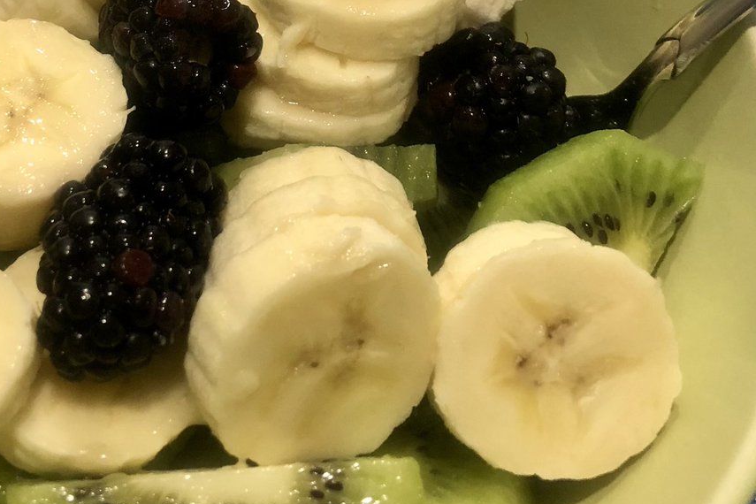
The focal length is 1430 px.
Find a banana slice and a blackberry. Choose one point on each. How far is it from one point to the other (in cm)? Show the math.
Banana slice: at (312, 340), depth ≈ 16.9 cm
Blackberry: at (126, 255), depth ≈ 16.6 cm
Gap across the image ≈ 2.4 cm
Depth gap = 16.9 - 16.6 = 0.3 cm
Distance = sqrt(gap across the image^2 + depth gap^2) = sqrt(2.4^2 + 0.3^2) = 2.4 cm
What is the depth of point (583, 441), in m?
0.172
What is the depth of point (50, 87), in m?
0.190
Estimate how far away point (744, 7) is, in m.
0.183
